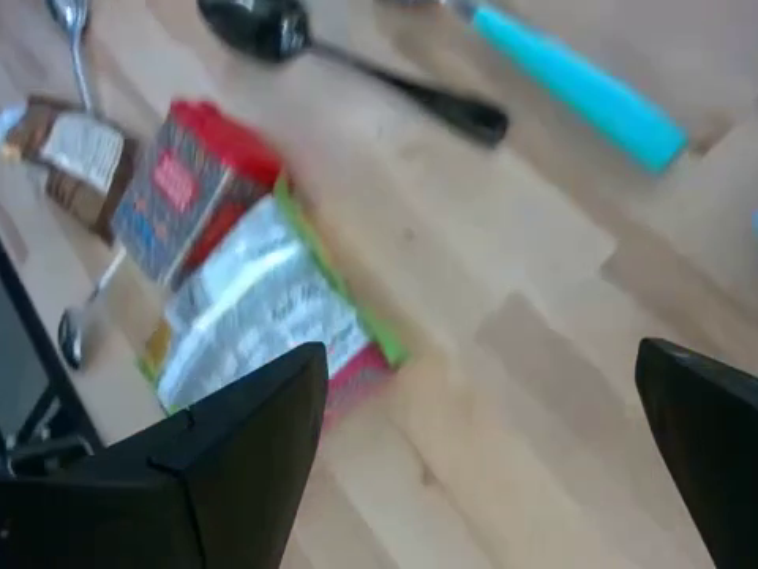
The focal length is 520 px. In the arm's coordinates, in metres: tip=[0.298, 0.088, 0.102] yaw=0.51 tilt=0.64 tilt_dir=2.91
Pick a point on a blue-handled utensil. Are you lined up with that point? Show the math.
Blue-handled utensil: at (600, 97)
Where the gripper would land if it went straight down: (606, 340)
Gap right in the picture: about 0.002 m
Gap up in the picture: about 0.095 m
Picture right, in the arm's axes = (cos(yaw), sin(yaw)) = (cos(0.51), sin(0.51)) = (0.873, 0.488)
Picture up, in the arm's axes = (-sin(yaw), cos(yaw)) = (-0.488, 0.873)
Move = gap right * picture right + gap up * picture up = 0.002 * (0.873, 0.488) + 0.095 * (-0.488, 0.873) = (-0.045, 0.084) m
Target = tip + move = (0.298, 0.088) + (-0.045, 0.084) = (0.253, 0.172) m
Distance to move = sqrt((-0.045)^2 + 0.084^2) = 0.095 m
Lined up (within 0.02 m)? 0.095 >= 0.02, so no
